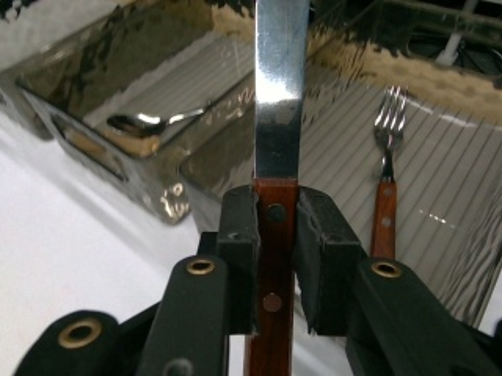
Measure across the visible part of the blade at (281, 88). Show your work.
True size ≈ 1.1 cm
Endpoints: (257, 88), (302, 89)
Size in pixels = sqrt((302 - 257)^2 + (89 - 88)^2) = 45 px
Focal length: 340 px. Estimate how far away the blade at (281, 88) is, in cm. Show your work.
Depth = focal length * true size / size in pixels = 340 * 1.1 / 45 = 8.3 cm
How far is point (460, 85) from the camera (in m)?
0.304
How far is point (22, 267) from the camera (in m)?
0.247
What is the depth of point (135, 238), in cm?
25.4
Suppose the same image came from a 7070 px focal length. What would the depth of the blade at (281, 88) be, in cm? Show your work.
Depth = focal length * true size / size in pixels = 7070 * 1.1 / 45 = 172.8 cm
